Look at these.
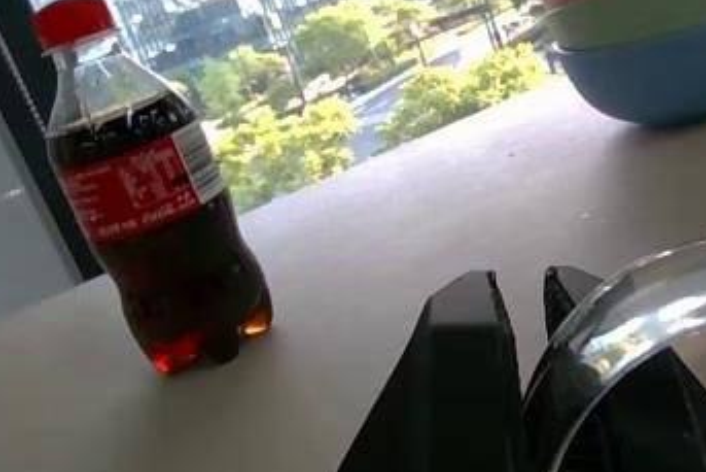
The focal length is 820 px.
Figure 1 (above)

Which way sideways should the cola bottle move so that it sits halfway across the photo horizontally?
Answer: right
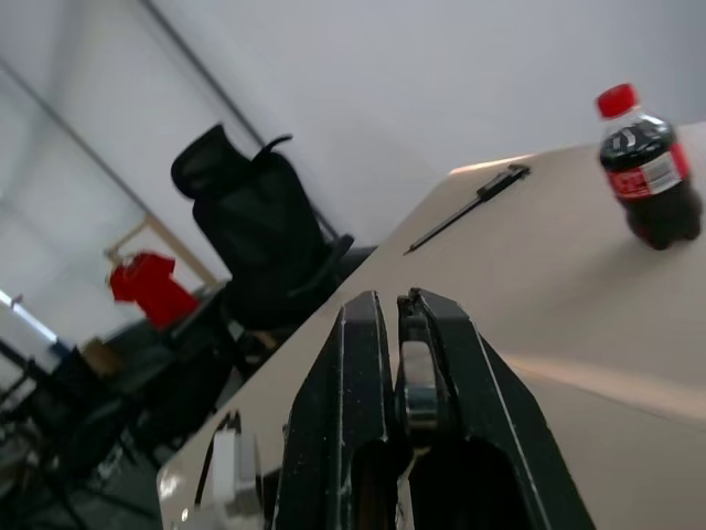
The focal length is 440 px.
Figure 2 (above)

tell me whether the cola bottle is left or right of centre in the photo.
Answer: right
